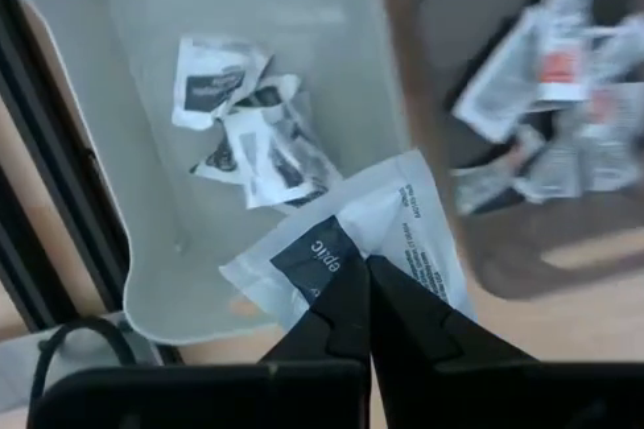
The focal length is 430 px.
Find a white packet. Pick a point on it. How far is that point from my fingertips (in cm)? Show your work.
Where the fingertips would meet: at (362, 270), depth ≈ 11.0 cm
White packet: at (221, 65), depth ≈ 23.3 cm
Forward = object depth - fingertip depth = 23.3 - 11.0 = 12.3 cm
Right of the fingertips ≈ -6.6 cm
Down from the fingertips ≈ -9.0 cm
Straight-line distance = √(forward² + right² + down²) = √(12.3² + (-6.6)² + (-9.0)²) = 16.6 cm
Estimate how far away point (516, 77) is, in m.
0.218
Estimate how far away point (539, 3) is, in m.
0.223
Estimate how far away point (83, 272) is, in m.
0.275
